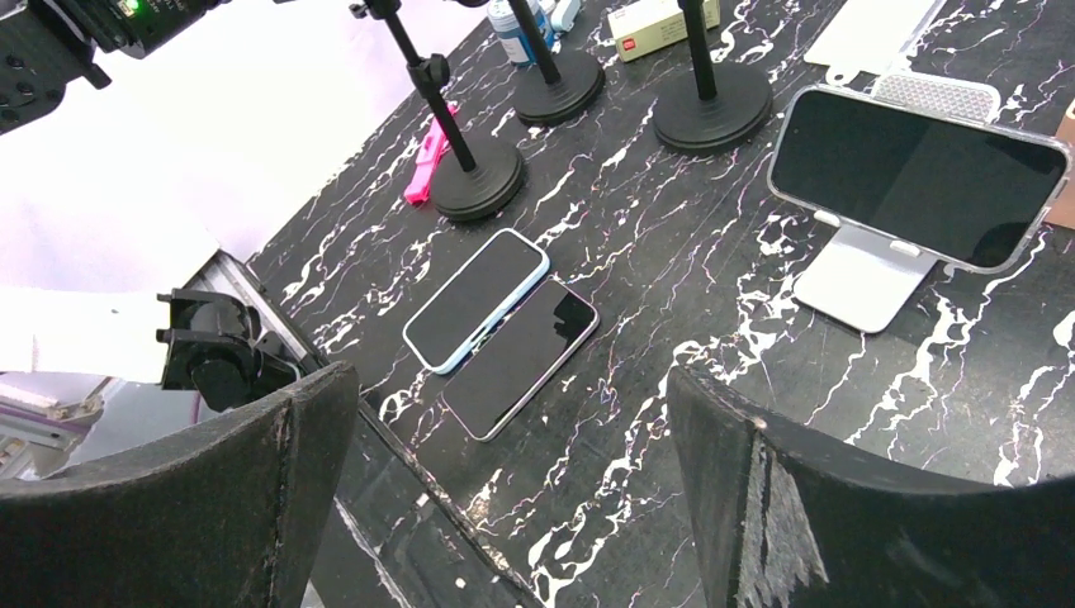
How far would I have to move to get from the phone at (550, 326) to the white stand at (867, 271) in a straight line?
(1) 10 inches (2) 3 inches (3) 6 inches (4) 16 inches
1
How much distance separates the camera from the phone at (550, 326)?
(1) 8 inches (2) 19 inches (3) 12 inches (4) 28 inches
2
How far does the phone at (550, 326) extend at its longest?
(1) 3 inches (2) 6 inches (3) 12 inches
2
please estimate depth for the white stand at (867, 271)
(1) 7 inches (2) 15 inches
2
